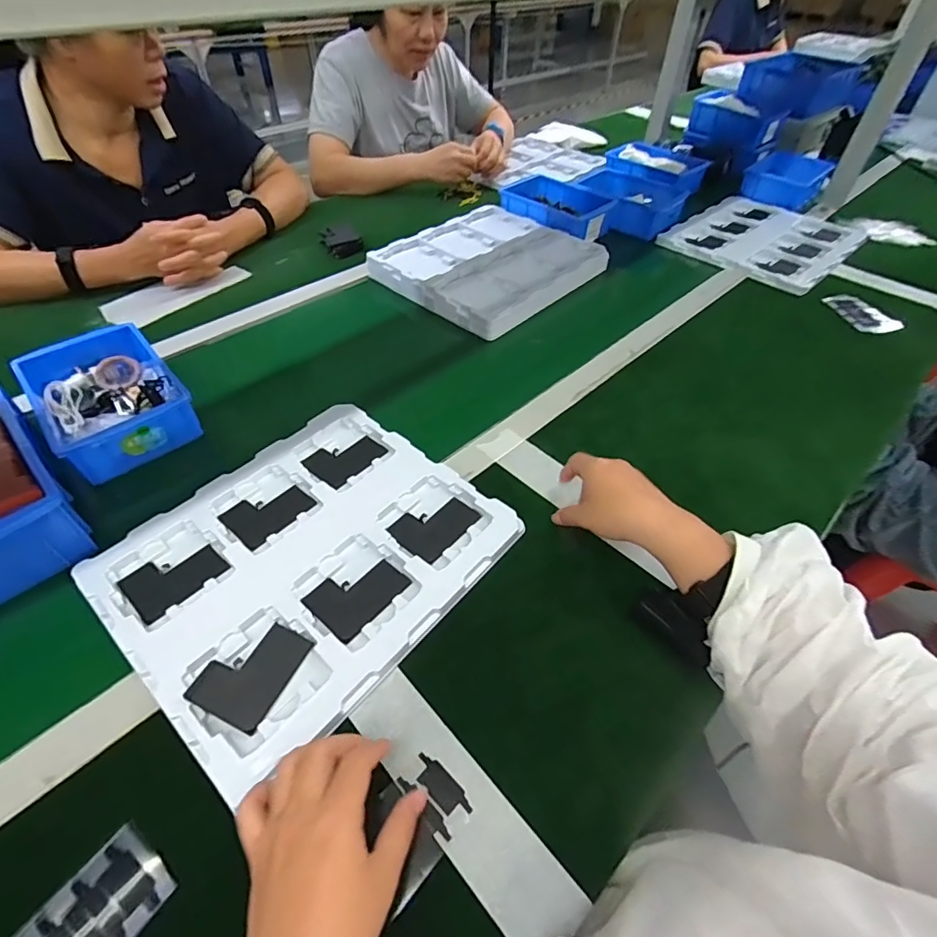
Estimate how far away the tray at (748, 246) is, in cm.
95.5
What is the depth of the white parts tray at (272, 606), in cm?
47.1
